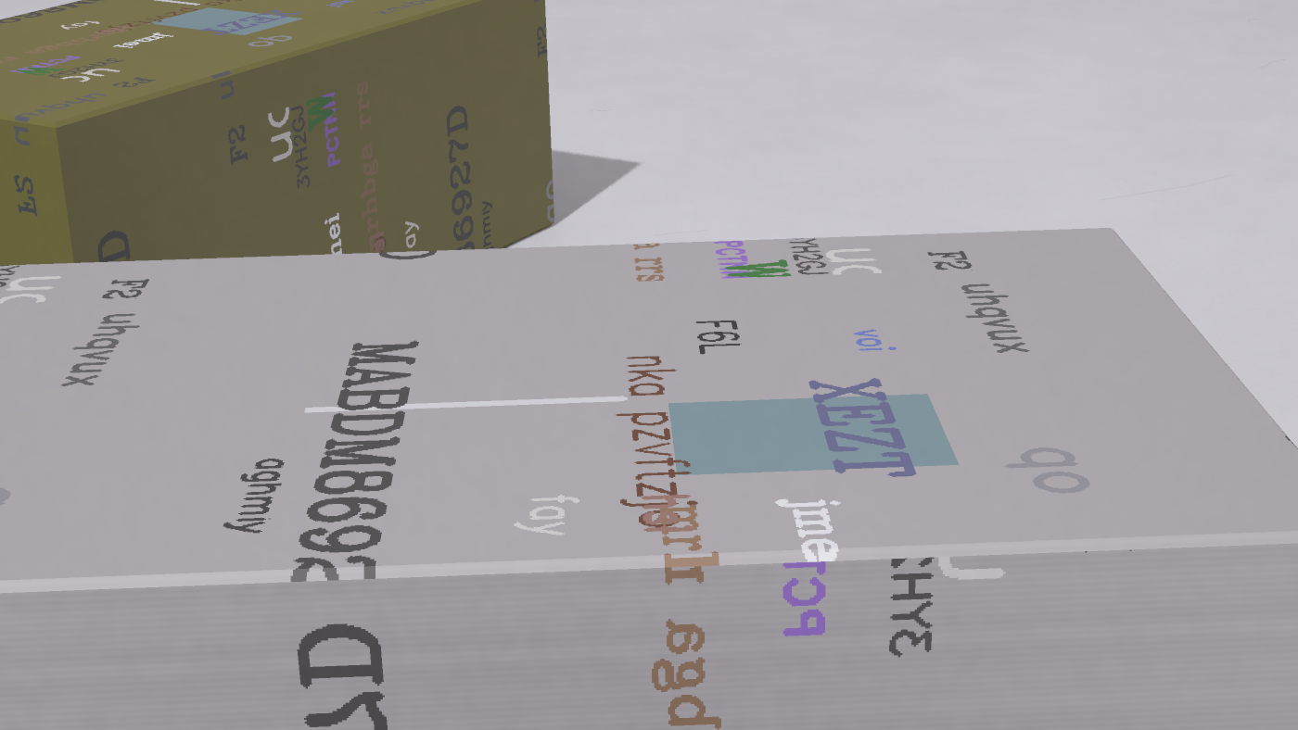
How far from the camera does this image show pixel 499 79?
17.57 inches

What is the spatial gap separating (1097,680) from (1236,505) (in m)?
0.020

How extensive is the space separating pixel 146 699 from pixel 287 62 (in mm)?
231

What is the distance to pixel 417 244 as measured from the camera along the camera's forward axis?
0.431 m

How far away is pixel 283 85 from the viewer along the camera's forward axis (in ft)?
1.269

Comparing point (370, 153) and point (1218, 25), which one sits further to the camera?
point (1218, 25)

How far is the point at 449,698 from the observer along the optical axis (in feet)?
0.576

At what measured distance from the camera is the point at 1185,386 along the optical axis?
0.205 m

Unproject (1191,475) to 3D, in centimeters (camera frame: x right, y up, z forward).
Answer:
(5.0, -1.0, 18.5)

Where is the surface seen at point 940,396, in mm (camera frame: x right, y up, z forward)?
(30, -3, 204)

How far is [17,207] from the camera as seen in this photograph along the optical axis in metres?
0.352

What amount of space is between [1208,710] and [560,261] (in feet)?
0.331

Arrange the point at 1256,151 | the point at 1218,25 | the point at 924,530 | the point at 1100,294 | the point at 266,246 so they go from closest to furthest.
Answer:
the point at 924,530 → the point at 1100,294 → the point at 266,246 → the point at 1256,151 → the point at 1218,25

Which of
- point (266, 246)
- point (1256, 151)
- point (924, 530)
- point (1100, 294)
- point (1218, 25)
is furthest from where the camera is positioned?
point (1218, 25)

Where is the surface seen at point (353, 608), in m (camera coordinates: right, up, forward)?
(-0.025, -0.021, 0.172)

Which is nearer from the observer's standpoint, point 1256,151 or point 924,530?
point 924,530

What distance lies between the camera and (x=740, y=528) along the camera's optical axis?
17.7 cm

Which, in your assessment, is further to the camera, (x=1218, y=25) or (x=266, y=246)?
(x=1218, y=25)

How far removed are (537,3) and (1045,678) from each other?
0.303 meters

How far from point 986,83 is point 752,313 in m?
0.388

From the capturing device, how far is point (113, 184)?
0.354 meters

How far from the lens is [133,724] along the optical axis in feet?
0.575

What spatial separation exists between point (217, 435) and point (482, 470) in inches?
1.13
